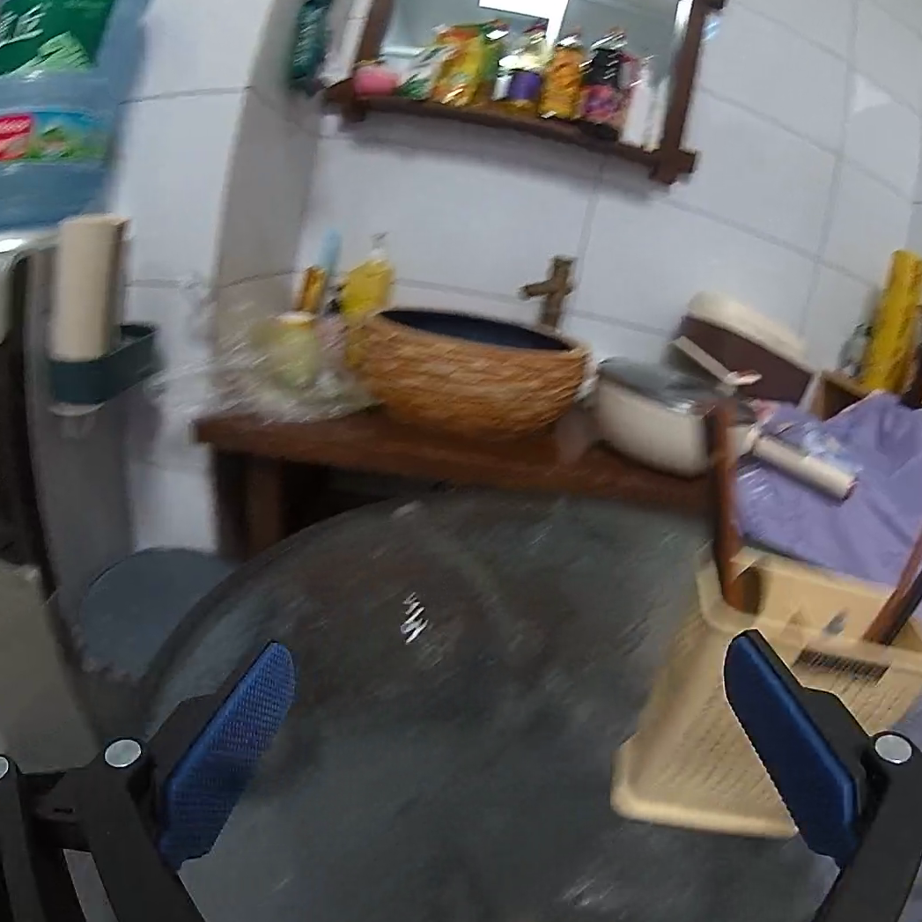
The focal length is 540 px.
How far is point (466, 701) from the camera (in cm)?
35.0
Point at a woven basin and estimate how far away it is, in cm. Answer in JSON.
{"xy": [475, 375], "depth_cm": 72.7}
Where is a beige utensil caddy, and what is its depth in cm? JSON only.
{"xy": [697, 737], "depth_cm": 24.8}
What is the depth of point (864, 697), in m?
0.21
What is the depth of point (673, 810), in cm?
27.5
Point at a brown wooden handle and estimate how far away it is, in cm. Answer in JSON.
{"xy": [723, 497], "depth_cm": 24.7}
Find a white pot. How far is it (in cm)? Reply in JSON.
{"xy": [660, 420], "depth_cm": 77.7}
